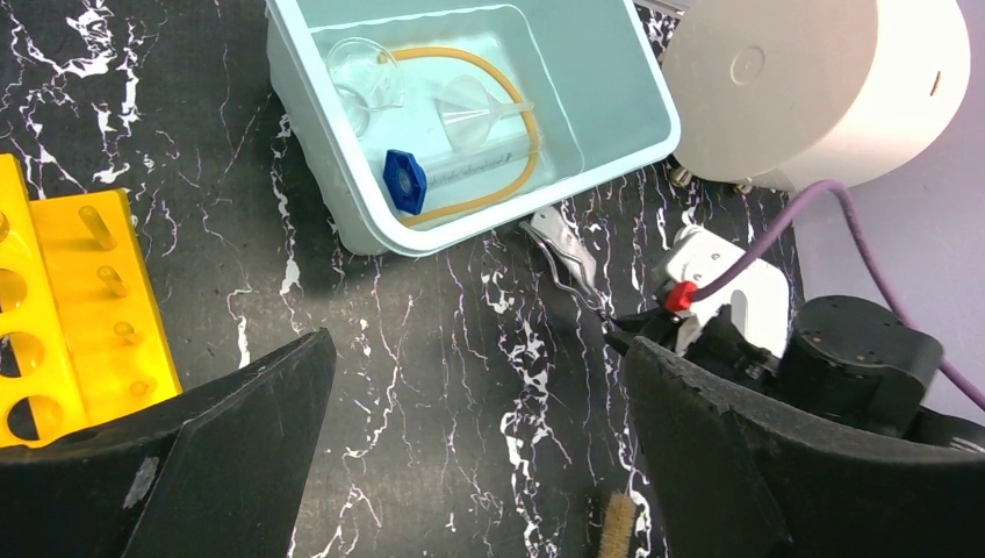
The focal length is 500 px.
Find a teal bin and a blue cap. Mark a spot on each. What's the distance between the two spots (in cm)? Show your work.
Teal bin: at (566, 49), depth: about 46.8 cm
Blue cap: at (404, 179), depth: about 42.0 cm
Difference in the image plane: about 19.5 cm
Depth difference = 46.8 - 42.0 = 4.8 cm
Total distance = sqrt(difference in the image plane^2 + depth difference^2) = sqrt(19.5^2 + 4.8^2) = 20.1 cm
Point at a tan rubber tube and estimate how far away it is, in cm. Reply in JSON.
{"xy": [432, 51], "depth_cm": 47.5}
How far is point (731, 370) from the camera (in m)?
0.359
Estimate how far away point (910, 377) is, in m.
0.266
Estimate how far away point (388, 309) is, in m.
0.426
